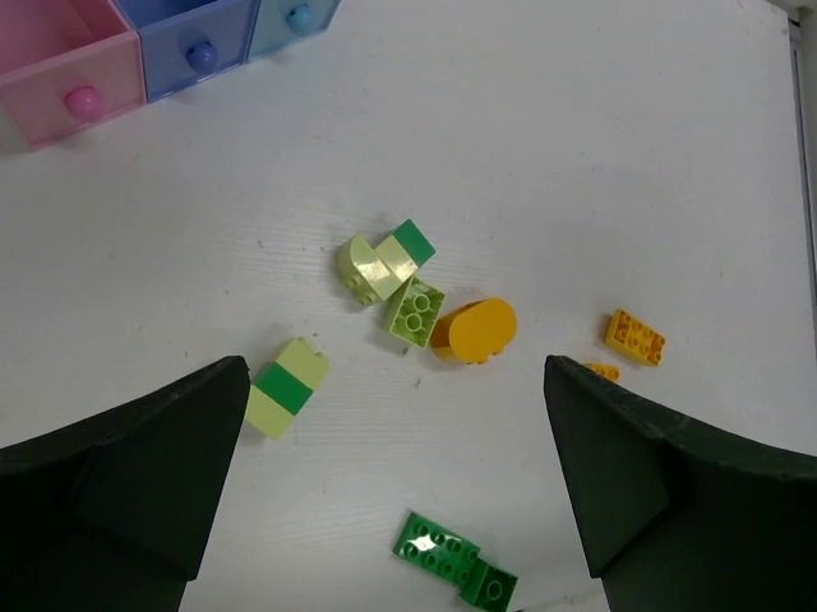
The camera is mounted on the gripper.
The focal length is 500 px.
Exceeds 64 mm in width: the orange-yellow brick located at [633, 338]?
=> no
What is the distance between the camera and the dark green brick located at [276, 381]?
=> 310 mm
